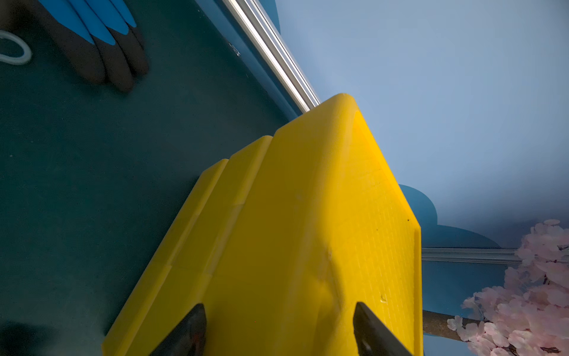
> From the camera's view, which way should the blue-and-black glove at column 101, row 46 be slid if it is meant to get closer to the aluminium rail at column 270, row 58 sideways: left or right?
Right
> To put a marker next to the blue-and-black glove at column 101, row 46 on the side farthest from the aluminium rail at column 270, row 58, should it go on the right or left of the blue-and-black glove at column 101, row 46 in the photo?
Left
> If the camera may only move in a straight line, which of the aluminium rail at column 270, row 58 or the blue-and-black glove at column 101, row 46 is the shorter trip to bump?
The blue-and-black glove
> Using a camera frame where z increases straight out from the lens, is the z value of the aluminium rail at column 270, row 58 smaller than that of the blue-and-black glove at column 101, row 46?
No
